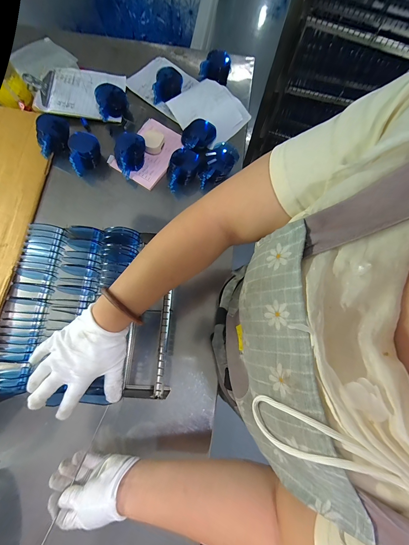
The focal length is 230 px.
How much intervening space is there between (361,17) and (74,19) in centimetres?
141.8

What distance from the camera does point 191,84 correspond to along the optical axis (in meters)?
0.668

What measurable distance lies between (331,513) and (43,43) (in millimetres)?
1139

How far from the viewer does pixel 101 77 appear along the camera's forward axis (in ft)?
2.107

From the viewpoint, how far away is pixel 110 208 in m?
0.577

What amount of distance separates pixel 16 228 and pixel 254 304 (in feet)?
1.883

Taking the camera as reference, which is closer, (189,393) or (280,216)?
(280,216)

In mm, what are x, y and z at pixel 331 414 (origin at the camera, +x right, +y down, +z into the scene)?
(92, 103, 169)

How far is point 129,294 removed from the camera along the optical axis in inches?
12.10

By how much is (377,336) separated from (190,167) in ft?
1.786

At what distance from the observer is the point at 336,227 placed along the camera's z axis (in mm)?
191

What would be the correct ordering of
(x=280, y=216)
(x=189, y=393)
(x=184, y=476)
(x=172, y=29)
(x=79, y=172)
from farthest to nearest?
(x=172, y=29) > (x=79, y=172) > (x=189, y=393) > (x=184, y=476) > (x=280, y=216)

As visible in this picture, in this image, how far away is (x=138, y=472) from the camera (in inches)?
13.07

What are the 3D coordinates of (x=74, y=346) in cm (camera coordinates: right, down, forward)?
(-18.3, 10.4, 32.8)

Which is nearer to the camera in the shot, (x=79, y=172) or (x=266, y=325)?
(x=266, y=325)

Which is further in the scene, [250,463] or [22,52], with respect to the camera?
[22,52]

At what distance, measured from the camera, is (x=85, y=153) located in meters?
0.564

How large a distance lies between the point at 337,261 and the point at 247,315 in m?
0.100

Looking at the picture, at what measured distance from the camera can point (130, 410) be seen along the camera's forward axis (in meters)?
0.498

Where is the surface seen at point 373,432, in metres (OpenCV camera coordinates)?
(0.108, 0.103, 0.150)

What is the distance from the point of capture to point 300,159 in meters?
0.226

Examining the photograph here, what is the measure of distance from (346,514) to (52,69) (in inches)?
39.90

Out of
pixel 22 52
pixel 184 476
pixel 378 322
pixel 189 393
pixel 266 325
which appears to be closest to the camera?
pixel 378 322
